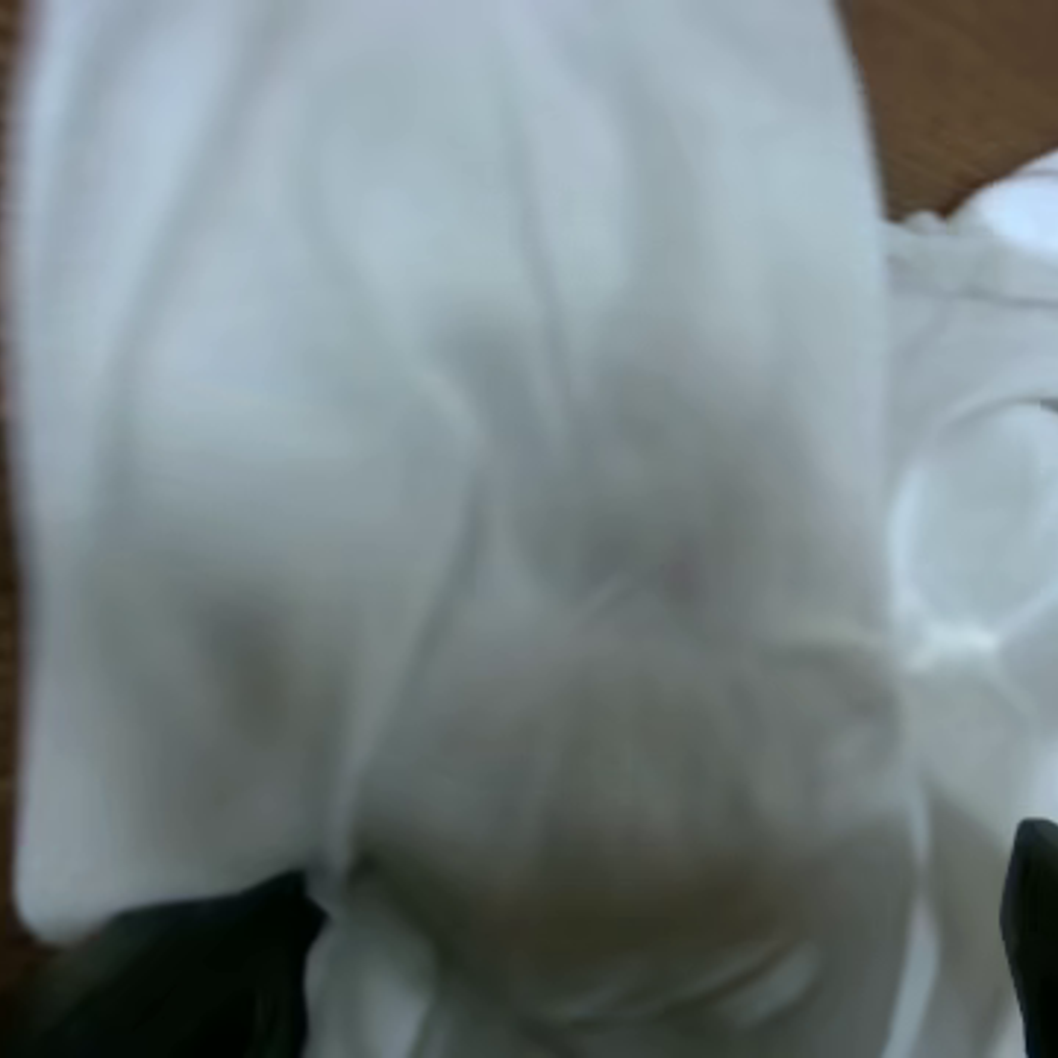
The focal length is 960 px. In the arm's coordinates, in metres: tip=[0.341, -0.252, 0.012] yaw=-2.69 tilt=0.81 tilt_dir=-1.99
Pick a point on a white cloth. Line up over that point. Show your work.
White cloth: at (492, 365)
Spot straight below the gripper: (575, 834)
Offset right in the picture ≈ -0.009 m
Offset up in the picture ≈ 0.052 m
Picture right, in the arm's axes = (cos(yaw), sin(yaw)) = (cos(-2.69), sin(-2.69)) = (-0.900, -0.436)
Picture up, in the arm's axes = (-sin(yaw), cos(yaw)) = (0.436, -0.900)
Move = offset right × picture right + offset up × picture up = -0.009 × (-0.900, -0.436) + 0.052 × (0.436, -0.900) = (0.031, -0.043) m
Goal = tip + move = (0.341, -0.252) + (0.031, -0.043) = (0.372, -0.295) m
Distance to move = √(0.031² + (-0.043)²) = 0.053 m
Lined up already (within 0.02 m)? 0.053 ≥ 0.02, so no
